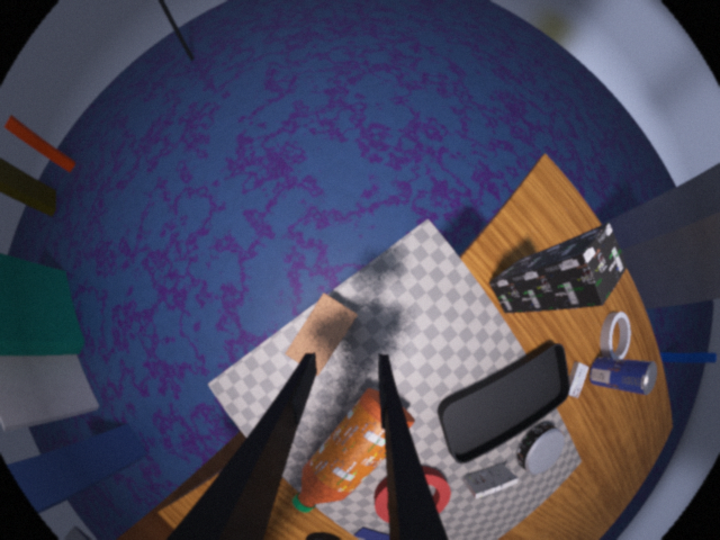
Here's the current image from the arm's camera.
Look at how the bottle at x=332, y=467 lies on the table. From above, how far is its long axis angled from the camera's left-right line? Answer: ~55 deg
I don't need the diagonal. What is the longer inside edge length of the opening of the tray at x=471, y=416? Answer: ~21 centimetres
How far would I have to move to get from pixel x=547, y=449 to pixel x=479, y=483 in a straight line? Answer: ~12 centimetres
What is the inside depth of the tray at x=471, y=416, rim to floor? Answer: ~2 centimetres
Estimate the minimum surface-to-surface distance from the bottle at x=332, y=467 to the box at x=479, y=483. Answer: ~15 centimetres
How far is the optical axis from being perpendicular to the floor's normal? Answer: ~80 deg
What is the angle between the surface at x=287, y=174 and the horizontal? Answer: ~0 deg
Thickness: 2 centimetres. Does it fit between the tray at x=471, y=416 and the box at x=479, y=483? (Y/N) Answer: Y
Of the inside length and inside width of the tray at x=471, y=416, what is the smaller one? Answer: ~10 centimetres
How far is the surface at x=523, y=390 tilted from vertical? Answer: ~90 deg
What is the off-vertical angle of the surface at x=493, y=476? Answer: ~0 deg
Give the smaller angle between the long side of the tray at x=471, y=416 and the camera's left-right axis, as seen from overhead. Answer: ~18 deg
